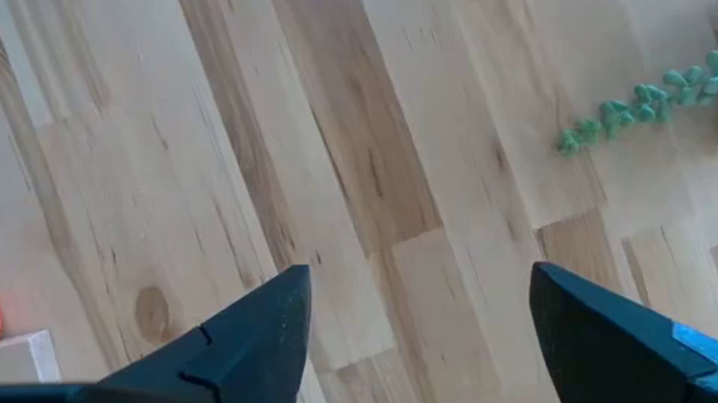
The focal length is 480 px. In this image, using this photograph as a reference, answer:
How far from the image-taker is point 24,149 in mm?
246

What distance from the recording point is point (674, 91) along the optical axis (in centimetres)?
25.1

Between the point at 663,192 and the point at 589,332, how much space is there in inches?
8.77

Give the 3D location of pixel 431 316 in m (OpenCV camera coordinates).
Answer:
(0.038, 0.060, 0.254)

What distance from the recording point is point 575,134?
253mm

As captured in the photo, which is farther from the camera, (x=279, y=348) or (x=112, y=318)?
(x=112, y=318)

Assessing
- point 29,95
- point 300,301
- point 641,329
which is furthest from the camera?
point 29,95

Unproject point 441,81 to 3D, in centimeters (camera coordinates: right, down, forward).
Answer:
(4.4, -6.4, 25.4)

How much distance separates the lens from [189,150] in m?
0.25

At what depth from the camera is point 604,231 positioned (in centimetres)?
25.7

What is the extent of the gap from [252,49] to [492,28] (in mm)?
127

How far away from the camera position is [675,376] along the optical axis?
5.9 centimetres

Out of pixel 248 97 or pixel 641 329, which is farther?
pixel 248 97

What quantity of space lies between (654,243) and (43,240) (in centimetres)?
32.1

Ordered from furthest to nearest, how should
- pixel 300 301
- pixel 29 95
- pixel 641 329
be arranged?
pixel 29 95, pixel 300 301, pixel 641 329

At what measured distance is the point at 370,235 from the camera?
252mm

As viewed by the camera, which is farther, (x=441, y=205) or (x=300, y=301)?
(x=441, y=205)

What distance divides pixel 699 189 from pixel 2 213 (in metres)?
0.37

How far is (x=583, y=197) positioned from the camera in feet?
0.84

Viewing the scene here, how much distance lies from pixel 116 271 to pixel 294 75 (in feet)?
0.44

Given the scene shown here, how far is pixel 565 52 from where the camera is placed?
10.10 inches

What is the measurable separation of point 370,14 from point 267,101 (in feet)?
0.23

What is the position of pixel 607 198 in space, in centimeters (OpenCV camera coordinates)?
(13.6, -0.2, 25.7)
